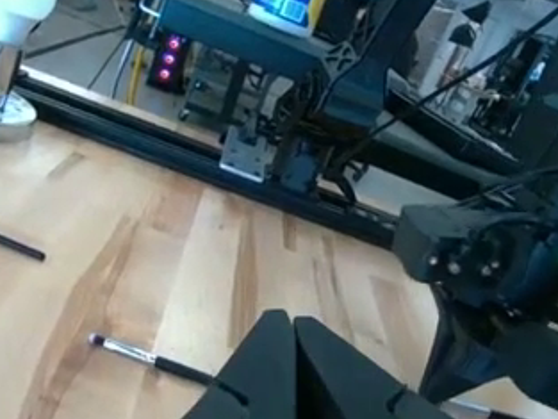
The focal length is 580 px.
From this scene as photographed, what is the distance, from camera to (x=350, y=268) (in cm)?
55.9

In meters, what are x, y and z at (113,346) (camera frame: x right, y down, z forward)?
(-0.094, 0.077, 0.317)

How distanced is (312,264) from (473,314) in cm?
19.7

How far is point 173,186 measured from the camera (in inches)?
22.50

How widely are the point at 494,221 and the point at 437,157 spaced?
24.87 inches

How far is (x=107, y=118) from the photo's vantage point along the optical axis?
0.643 m

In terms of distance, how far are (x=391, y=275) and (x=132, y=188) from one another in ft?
0.881

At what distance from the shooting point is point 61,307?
1.089ft

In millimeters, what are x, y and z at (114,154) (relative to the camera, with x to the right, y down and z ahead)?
(-167, -56, 582)

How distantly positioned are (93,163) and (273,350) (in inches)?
19.41

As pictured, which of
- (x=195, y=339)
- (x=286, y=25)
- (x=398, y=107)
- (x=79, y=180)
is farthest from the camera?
(x=398, y=107)

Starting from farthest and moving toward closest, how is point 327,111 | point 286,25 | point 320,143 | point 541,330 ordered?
point 286,25
point 320,143
point 327,111
point 541,330

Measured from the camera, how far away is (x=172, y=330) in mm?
356

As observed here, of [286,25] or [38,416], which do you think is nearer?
[38,416]

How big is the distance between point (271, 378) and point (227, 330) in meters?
0.312

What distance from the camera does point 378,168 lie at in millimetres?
979

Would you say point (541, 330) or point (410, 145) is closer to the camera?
point (541, 330)

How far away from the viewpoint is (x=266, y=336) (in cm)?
9.4

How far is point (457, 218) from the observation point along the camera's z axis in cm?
35.2

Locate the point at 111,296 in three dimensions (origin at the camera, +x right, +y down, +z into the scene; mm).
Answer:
(-108, 56, 362)

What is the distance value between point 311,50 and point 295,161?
333 mm

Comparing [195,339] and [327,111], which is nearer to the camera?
[195,339]

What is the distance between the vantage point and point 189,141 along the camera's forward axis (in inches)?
25.85
